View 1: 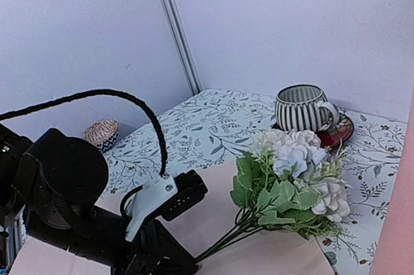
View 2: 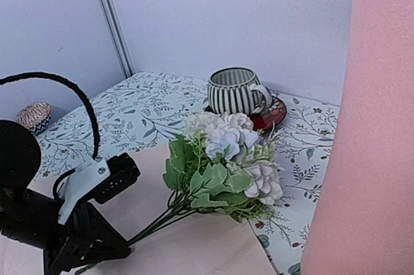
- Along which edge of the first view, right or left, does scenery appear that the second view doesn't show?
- left
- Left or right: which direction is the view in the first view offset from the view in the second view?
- left
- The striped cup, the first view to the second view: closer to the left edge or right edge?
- left edge
